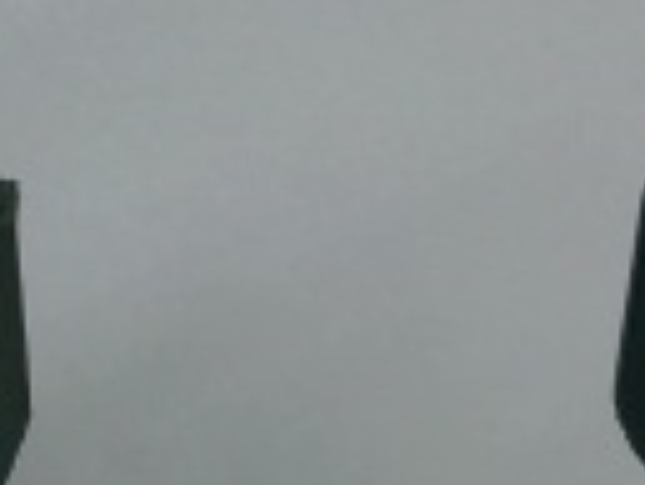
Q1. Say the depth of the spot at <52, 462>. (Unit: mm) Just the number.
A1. 194

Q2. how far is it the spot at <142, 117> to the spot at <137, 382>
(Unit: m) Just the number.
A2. 0.066

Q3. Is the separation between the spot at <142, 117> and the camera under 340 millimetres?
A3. Yes

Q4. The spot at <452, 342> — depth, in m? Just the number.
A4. 0.222

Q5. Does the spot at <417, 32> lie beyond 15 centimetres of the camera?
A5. Yes

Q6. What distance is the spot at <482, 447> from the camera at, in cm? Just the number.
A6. 21.0

